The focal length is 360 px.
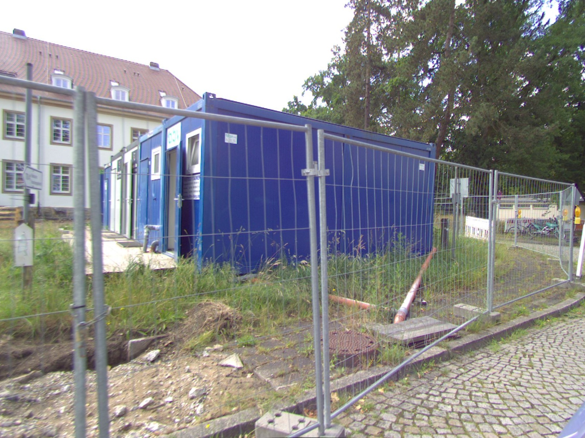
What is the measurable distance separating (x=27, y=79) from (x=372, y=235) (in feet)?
23.1

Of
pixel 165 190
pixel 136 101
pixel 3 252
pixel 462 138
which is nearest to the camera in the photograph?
pixel 136 101

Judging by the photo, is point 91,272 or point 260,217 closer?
point 91,272

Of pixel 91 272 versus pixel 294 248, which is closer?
pixel 91 272

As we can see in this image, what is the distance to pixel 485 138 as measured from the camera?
86.8ft

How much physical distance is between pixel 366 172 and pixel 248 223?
2.94 meters

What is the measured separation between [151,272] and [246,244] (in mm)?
1515

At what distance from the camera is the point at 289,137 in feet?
21.7

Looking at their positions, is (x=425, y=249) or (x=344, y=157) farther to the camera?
(x=425, y=249)

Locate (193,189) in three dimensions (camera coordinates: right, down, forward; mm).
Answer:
(-1683, -487, 6306)

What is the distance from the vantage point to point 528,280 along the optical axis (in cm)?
725

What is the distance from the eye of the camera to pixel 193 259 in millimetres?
5642

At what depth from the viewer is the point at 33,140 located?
30026 mm

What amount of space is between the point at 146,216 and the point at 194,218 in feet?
10.5

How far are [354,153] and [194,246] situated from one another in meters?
3.72

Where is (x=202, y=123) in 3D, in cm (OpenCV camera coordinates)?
(-141, -146, 579)

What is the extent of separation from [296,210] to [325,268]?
117cm

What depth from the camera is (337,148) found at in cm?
726

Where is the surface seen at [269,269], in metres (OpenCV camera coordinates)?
(-0.40, 0.85, 6.39)

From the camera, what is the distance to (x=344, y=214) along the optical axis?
7.39 m

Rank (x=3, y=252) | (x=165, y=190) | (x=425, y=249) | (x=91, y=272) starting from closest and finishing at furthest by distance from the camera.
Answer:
(x=91, y=272) < (x=3, y=252) < (x=165, y=190) < (x=425, y=249)

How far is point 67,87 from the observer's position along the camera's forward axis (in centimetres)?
162

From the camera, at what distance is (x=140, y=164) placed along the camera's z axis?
380 inches
